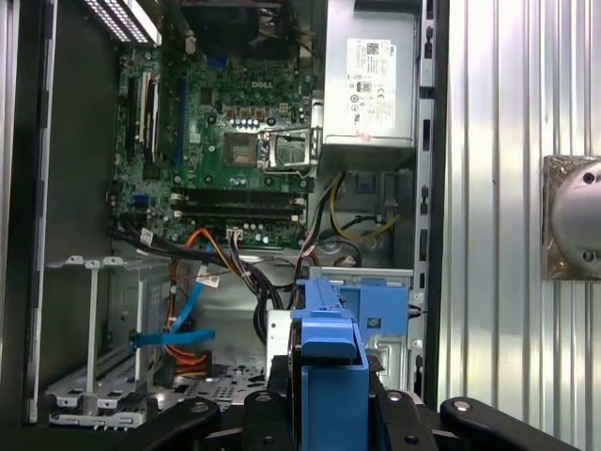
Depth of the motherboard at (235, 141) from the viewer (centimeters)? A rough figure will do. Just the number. 46
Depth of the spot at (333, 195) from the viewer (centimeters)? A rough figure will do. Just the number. 44
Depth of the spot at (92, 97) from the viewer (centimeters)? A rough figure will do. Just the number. 39
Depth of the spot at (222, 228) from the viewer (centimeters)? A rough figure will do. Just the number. 45
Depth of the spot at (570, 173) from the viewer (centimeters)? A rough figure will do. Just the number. 47
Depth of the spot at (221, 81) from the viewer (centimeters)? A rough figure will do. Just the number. 46
